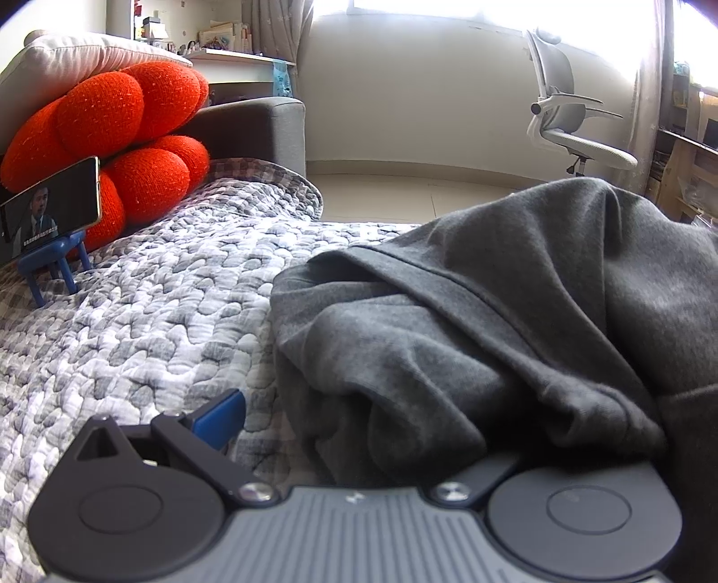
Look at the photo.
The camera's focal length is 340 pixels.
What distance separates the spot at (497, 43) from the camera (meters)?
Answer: 1.27 m
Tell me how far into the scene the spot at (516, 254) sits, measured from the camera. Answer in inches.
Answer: 4 in
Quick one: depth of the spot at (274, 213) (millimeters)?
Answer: 447 mm
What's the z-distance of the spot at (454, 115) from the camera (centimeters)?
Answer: 160 cm
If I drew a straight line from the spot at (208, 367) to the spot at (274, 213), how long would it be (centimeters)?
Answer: 34 cm
